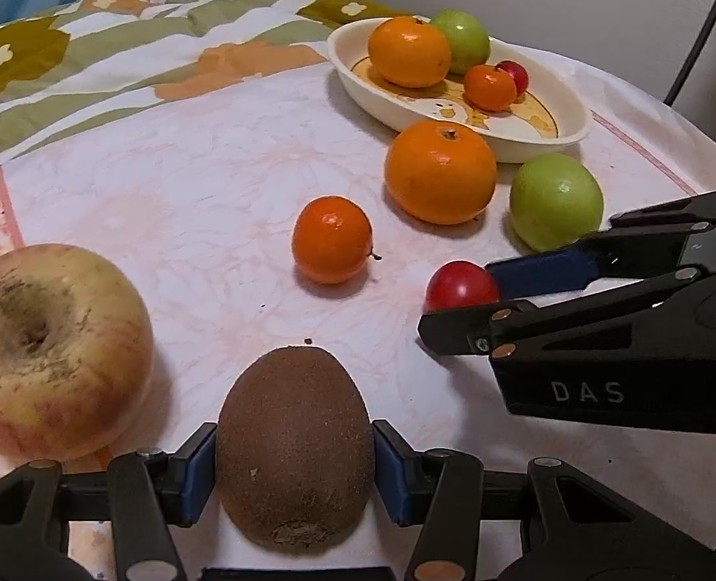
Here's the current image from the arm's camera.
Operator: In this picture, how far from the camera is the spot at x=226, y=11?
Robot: 77.2 cm
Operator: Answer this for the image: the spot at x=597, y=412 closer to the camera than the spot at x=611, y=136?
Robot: Yes
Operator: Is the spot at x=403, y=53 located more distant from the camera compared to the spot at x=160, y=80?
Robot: No
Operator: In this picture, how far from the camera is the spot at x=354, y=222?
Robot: 19.9 cm
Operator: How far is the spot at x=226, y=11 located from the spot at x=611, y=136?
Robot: 71.0 cm
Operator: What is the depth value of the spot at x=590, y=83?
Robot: 42.7 cm
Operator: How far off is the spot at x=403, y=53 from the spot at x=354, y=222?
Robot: 18.2 cm
